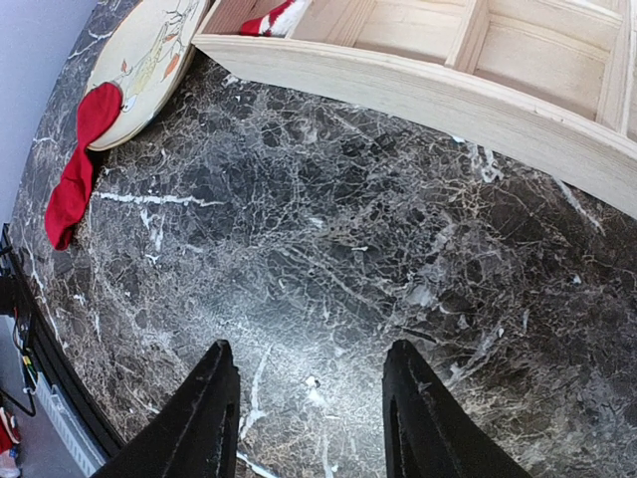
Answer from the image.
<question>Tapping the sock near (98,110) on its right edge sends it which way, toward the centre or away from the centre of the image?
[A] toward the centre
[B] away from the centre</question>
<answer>B</answer>
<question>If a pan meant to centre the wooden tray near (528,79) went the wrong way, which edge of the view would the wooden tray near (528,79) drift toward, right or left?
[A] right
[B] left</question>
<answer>A</answer>
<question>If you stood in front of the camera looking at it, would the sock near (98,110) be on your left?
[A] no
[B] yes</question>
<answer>A</answer>
